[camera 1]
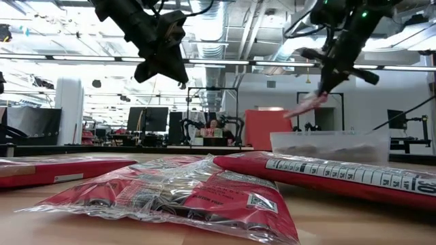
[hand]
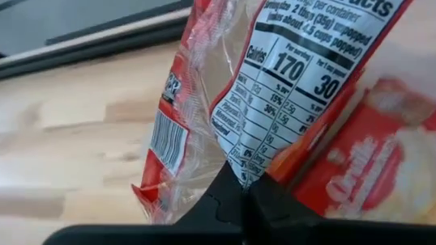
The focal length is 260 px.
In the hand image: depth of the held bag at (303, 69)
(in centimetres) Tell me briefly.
Somewhere near 7.7 cm.

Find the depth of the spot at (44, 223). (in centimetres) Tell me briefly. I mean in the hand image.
29.2 cm, roughly.

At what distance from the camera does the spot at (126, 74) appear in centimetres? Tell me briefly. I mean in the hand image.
Maybe 30.8 cm.

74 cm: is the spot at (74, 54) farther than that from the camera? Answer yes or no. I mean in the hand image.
no

